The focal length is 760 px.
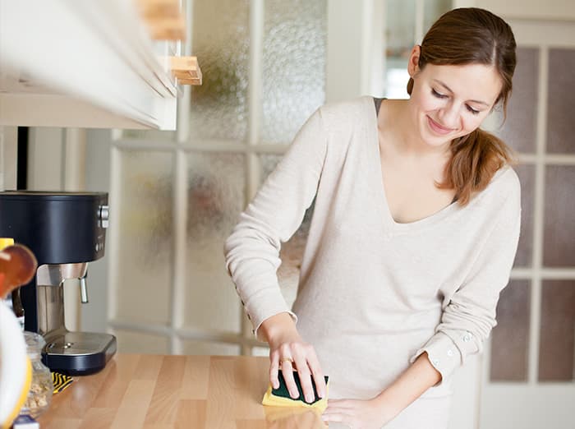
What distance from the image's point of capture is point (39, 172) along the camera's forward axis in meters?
2.36

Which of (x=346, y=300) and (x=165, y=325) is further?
(x=165, y=325)

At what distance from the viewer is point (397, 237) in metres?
1.50

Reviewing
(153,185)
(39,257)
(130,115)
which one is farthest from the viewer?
(153,185)

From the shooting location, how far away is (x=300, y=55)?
2.32m

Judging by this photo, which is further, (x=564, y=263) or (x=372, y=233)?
(x=564, y=263)

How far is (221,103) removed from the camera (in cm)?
238

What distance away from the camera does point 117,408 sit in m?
1.21

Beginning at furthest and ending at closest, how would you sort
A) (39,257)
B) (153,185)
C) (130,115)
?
(153,185) > (39,257) > (130,115)

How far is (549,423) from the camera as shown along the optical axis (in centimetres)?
277

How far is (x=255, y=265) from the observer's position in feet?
4.48

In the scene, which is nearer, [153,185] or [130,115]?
[130,115]

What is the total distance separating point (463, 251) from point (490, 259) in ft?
0.18

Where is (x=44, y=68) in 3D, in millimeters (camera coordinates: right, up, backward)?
(-119, 72, -375)

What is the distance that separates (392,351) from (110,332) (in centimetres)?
123

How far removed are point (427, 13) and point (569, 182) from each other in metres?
0.80

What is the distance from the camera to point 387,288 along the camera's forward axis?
4.94ft

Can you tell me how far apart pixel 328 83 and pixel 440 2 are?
568 millimetres

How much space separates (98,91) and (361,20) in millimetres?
1865

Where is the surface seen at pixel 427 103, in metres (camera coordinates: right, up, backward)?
(0.25, 0.20, -1.36)

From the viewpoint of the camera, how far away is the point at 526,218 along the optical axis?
8.96 feet

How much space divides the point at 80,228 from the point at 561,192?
1.92m

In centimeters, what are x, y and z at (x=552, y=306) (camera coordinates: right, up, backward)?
(96, -33, -277)
